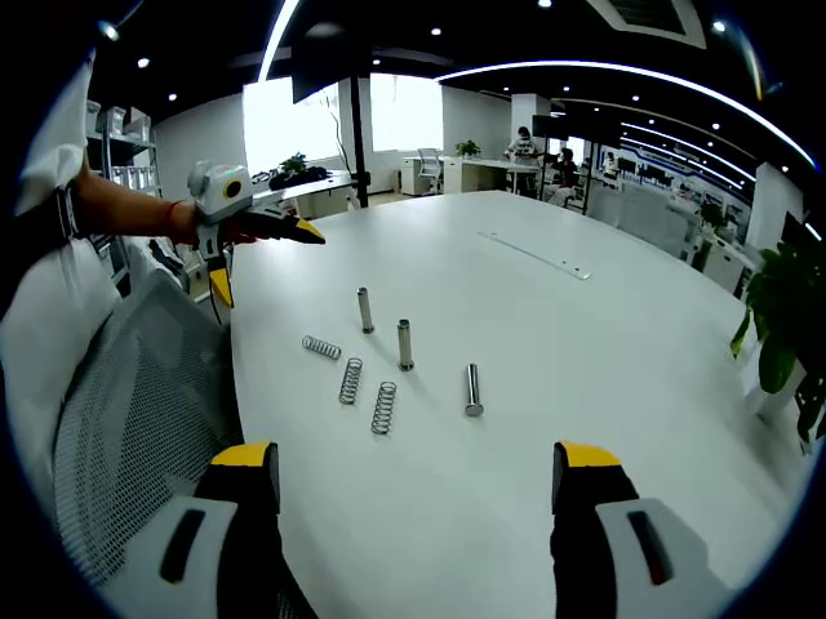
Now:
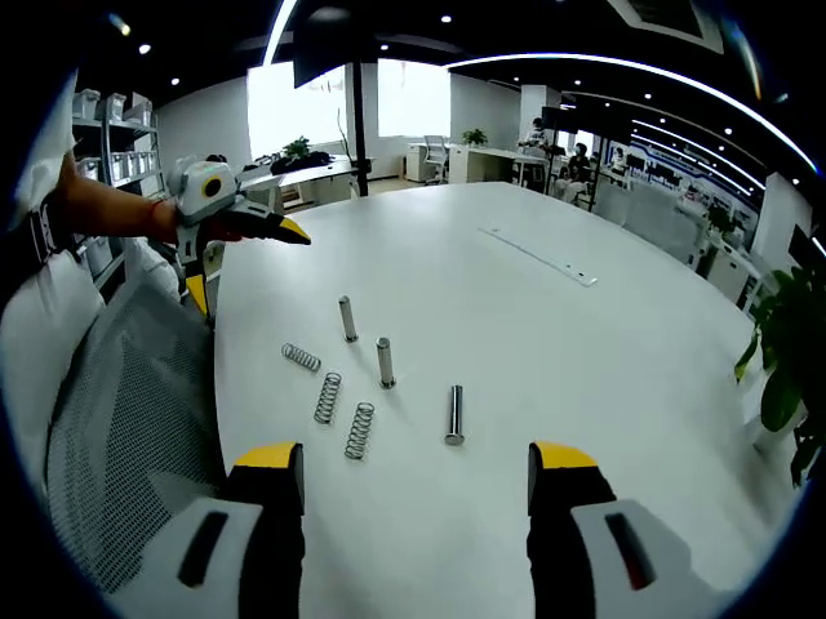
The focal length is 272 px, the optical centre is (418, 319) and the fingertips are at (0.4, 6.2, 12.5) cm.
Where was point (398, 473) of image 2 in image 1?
[422, 445]
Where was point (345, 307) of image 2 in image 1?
[363, 298]
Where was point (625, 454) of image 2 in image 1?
[631, 427]
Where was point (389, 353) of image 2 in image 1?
[408, 337]
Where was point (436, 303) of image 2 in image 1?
[445, 297]
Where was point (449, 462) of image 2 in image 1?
[469, 433]
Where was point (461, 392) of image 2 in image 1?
[476, 369]
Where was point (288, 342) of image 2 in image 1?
[307, 334]
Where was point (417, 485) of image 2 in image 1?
[441, 455]
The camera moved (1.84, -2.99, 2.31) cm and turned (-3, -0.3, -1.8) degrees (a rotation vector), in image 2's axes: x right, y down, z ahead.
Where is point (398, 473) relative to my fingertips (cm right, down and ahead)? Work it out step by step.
Match in image 1: (422, 445)
Lens distortion: too large to triangulate
Estimated depth ≈ 19.5 cm
Right of the camera ≈ -1.6 cm
Down from the camera ≈ 12.5 cm
From the fingertips = (right, down, depth) - fingertips = (-1.6, 12.5, 19.5) - (0.4, 6.2, 12.5) = (-2.0, 6.3, 7.0) cm
Between the fingers? no
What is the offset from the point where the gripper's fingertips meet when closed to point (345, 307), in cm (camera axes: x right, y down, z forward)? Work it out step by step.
Match in image 1: (363, 298)
Lens distortion: small
Corrected for the turn = (363, 298) rotated by (3, 0.3, 1.8) degrees = (365, 282)
Parallax in y = 282 - 307 = -25 px
Pixels from centre = 282 - 319 = -37 px
Depth = (focal length · move down - pixels from centre · move ahead) / parallax = (272 · (-2.99) - (-37) · 2.31) / (-25) = (-813.28 - (-85.47)) / (-25) = -727.81 / (-25) = 29.1 cm
Right of the camera ≈ -8.0 cm
Down from the camera ≈ -1.3 cm
From the fingertips = (right, down, depth) - fingertips = (-8.0, -1.3, 29.1) - (0.4, 6.2, 12.5) = (-8.4, -7.5, 16.6) cm
Between the fingers? no
